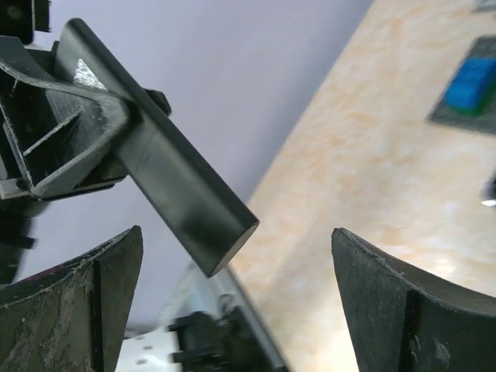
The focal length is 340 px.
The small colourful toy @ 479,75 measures 48 millimetres across.
